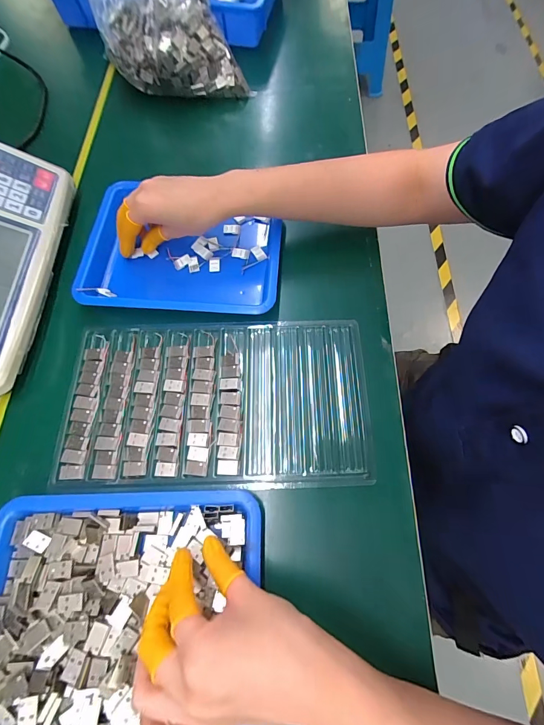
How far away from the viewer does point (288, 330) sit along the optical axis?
37.7 cm

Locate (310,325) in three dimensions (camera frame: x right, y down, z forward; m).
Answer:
(0.044, -0.041, 0.379)

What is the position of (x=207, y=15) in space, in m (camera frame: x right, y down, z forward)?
(-0.090, -0.494, 0.468)

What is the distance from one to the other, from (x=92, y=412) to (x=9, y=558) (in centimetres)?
12.6

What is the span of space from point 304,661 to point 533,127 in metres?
0.374

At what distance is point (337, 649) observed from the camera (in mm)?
232

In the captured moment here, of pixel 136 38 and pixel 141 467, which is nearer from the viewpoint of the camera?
pixel 141 467

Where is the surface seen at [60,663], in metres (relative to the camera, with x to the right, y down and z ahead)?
(-0.152, 0.216, 0.285)

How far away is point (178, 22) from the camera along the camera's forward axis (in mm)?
441

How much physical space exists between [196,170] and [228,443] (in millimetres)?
527

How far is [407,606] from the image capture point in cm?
29.3

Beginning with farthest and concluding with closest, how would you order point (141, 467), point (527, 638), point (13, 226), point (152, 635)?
point (13, 226), point (141, 467), point (152, 635), point (527, 638)

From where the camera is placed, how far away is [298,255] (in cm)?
44.3

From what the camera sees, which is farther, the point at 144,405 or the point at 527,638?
the point at 144,405

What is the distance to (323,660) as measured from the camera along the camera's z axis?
0.224 m

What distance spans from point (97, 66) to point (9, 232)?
451mm

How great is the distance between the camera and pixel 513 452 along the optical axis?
0.683ft

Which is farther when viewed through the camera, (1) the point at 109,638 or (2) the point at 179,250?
(2) the point at 179,250

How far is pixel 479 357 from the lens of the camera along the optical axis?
245 millimetres

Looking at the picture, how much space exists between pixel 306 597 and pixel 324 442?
0.412ft

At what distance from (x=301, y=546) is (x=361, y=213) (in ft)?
1.101

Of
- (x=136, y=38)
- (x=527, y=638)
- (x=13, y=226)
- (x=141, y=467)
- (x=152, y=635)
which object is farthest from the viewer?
(x=136, y=38)

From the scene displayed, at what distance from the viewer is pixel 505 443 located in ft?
0.703
